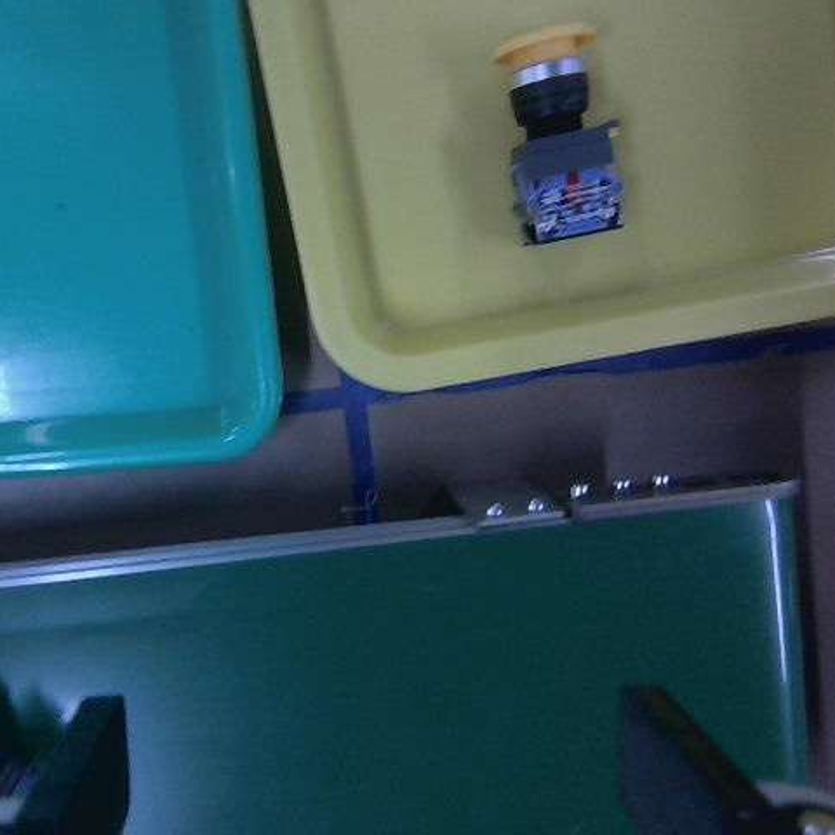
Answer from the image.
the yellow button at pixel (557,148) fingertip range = 8.8 in
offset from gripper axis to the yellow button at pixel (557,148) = right 3.1 in, up 5.5 in
